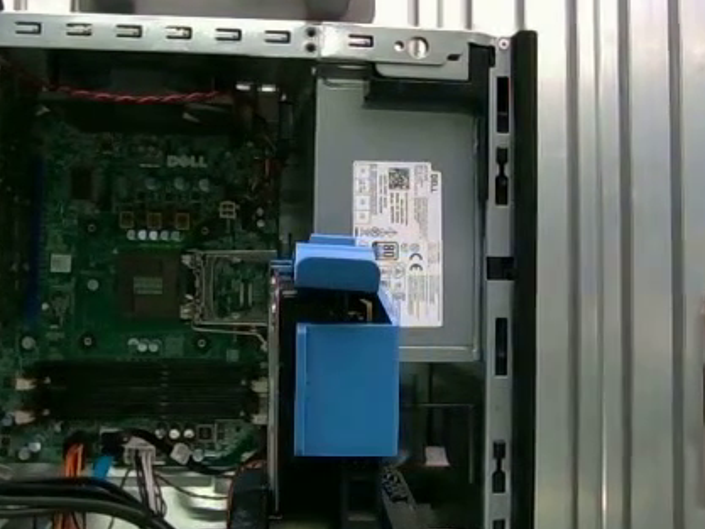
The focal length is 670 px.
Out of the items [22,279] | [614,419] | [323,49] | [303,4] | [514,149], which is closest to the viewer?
[323,49]

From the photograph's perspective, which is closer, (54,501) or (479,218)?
(479,218)

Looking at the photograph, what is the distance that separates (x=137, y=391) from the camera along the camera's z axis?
430 millimetres

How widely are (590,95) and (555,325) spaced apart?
170mm

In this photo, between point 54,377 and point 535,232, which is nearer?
point 535,232

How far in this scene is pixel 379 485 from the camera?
0.14 meters

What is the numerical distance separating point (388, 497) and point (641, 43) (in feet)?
1.55

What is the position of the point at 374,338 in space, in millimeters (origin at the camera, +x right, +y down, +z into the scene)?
(4, 14, 128)

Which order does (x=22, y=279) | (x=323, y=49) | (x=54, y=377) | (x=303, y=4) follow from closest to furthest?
1. (x=323, y=49)
2. (x=22, y=279)
3. (x=54, y=377)
4. (x=303, y=4)

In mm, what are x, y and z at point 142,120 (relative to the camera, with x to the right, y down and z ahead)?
(-112, -77, 345)

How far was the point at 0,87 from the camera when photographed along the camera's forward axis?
13.86 inches

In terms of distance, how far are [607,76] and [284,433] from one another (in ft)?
1.48

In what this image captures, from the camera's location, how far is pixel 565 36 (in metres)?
0.50

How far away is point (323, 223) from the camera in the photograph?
0.31m

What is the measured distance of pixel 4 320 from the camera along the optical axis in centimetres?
36.8

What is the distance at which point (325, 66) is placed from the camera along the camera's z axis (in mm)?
309

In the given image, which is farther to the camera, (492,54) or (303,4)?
(303,4)

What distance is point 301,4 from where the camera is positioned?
458mm

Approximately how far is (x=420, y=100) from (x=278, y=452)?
0.722 feet

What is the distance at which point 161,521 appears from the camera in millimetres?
378

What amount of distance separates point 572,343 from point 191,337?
0.27 meters

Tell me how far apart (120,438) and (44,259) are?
0.414ft

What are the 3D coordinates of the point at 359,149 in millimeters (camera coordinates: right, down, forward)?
(3, -54, 315)
